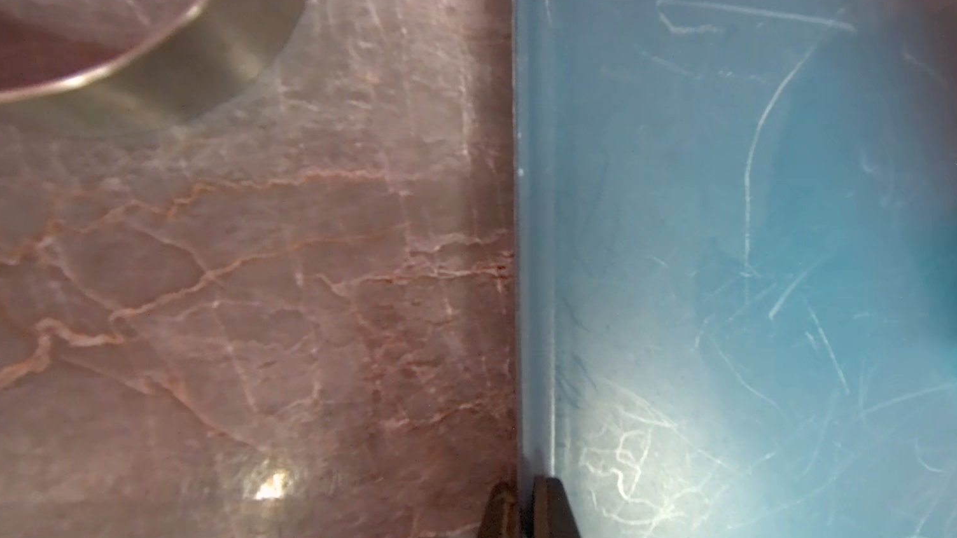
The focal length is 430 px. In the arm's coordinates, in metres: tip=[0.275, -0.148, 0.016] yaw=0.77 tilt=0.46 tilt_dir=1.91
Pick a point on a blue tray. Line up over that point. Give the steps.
Blue tray: at (805, 58)
Going straight down, the gripper lands at: (524, 490)
Gap right in the image ≈ 0.067 m
Gap up in the image ≈ 0.094 m
Image right, in the arm's axes = (cos(yaw), sin(yaw)) = (cos(0.77), sin(0.77)) = (0.718, 0.696)
Image up, in the arm's axes = (-sin(yaw), cos(yaw)) = (-0.696, 0.718)
Move = gap right × image right + gap up × image up = 0.067 × (0.718, 0.696) + 0.094 × (-0.696, 0.718) = (-0.017, 0.114) m
New position = tip + move = (0.275, -0.148) + (-0.017, 0.114) = (0.258, -0.034) m
Length of the move = √((-0.017)² + 0.114²) = 0.115 m
Already lined up (within 0.02 m)? 0.115 ≥ 0.02, so no
